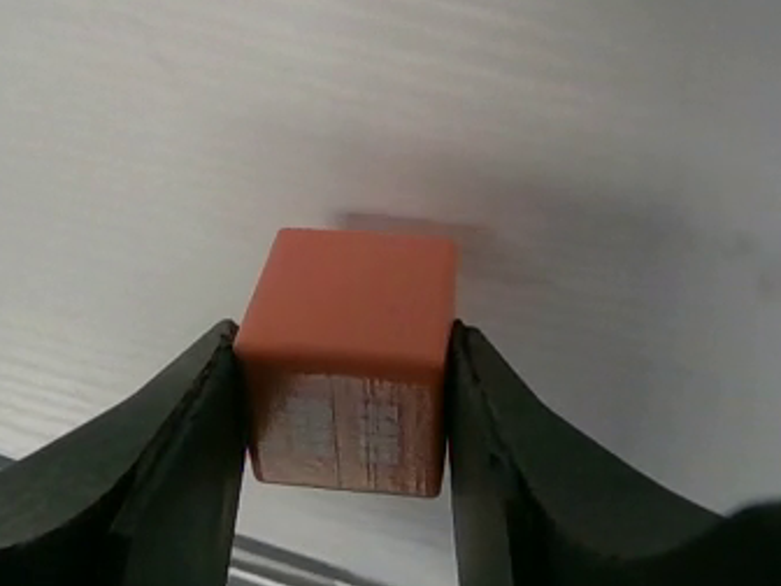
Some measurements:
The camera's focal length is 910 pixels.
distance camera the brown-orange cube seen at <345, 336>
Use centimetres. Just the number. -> 12.6
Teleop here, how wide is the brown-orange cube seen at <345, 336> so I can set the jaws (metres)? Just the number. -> 0.029
